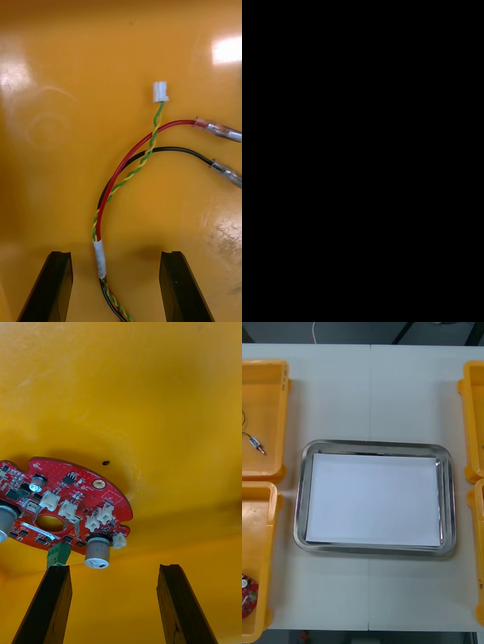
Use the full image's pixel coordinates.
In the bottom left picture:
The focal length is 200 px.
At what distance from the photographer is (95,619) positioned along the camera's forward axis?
0.14m

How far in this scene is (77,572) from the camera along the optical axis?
0.544ft

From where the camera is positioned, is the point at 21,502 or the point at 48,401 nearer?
the point at 48,401

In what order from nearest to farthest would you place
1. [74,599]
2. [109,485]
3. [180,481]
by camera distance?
[109,485]
[180,481]
[74,599]

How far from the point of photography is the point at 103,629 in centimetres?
13.3

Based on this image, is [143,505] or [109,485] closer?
[109,485]

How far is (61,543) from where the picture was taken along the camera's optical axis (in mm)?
139

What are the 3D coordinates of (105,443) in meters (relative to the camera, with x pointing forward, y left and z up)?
(0.104, 0.006, 0.018)

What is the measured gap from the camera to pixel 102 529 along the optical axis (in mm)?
128

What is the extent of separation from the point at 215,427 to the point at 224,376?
0.02 m

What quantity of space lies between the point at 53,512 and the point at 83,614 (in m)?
0.08

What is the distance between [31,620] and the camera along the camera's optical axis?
0.07 metres

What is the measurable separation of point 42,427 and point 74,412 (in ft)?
0.06

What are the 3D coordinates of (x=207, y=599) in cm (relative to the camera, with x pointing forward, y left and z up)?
(13.4, -6.3, -8.3)

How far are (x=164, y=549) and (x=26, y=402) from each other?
0.14 meters

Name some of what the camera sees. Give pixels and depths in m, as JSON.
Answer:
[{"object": "circuit board", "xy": [65, 505], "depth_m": 0.106}]

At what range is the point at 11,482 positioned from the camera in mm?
99

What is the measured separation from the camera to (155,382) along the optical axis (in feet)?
0.29
